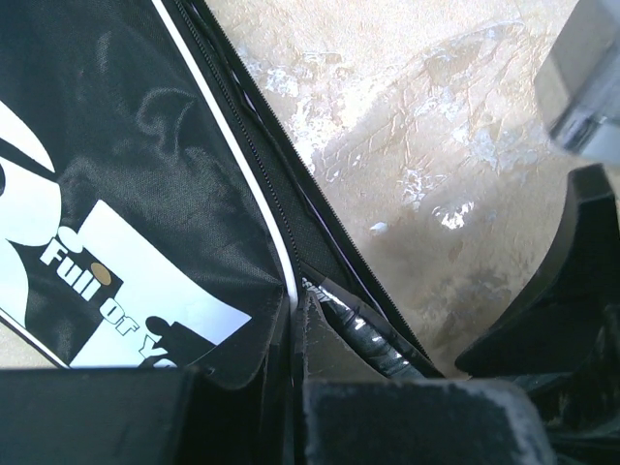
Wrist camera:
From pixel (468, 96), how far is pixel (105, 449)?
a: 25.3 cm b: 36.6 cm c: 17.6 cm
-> a
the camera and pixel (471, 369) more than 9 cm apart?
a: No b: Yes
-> b
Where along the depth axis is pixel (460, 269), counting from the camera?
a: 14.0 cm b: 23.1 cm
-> b
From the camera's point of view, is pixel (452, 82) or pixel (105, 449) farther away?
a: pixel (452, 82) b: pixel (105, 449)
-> a
